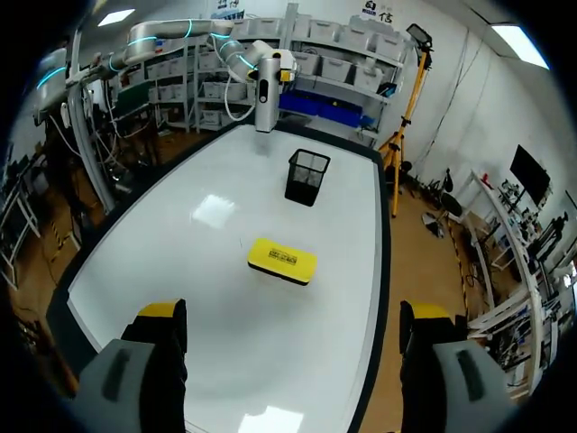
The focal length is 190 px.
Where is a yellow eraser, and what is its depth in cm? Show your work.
Pixel: (289, 263)
Edges: (249, 250), (313, 272)
Size in the image = √((313 - 249)² + (272 - 250)²) = 68 px
Real size ≈ 11.0 cm
Depth = focal length · real size / size in the image = 190 · 11.0 / 68 = 30.7 cm
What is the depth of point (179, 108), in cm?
215.9
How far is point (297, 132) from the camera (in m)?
0.742
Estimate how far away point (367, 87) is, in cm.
140.8
